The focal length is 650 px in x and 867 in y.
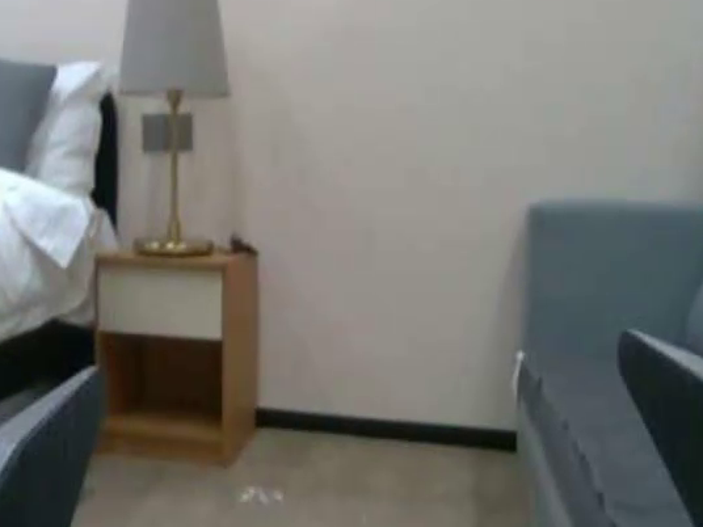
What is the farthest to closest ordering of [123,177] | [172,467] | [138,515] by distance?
[123,177] → [172,467] → [138,515]

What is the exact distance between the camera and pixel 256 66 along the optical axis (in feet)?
6.624

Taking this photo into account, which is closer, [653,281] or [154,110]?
[653,281]

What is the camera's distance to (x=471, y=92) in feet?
6.360

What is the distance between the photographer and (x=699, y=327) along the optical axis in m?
1.583

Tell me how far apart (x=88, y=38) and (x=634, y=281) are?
5.704ft

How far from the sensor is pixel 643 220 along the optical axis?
1.744 m

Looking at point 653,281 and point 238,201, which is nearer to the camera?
point 653,281

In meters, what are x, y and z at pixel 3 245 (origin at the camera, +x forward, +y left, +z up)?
(1.433, 0.796, 0.030)

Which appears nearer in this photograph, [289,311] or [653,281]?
[653,281]

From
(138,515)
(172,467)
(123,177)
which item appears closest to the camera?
(138,515)

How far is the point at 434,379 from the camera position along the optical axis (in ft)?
6.596

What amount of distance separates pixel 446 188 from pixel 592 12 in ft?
1.773

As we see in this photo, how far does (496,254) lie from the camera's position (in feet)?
6.437

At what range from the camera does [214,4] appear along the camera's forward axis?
179.9 cm

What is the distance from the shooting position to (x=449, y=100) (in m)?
1.949

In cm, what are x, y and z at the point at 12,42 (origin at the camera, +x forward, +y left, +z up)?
(211.9, 113.7, 55.6)

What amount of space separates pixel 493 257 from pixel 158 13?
108.5 centimetres

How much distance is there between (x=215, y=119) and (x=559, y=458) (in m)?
1.380

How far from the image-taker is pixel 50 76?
188.6 centimetres

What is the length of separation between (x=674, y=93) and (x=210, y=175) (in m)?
1.373

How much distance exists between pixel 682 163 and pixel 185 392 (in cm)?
156.3

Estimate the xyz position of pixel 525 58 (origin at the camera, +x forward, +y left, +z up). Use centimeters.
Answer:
(191.2, -49.6, 44.1)
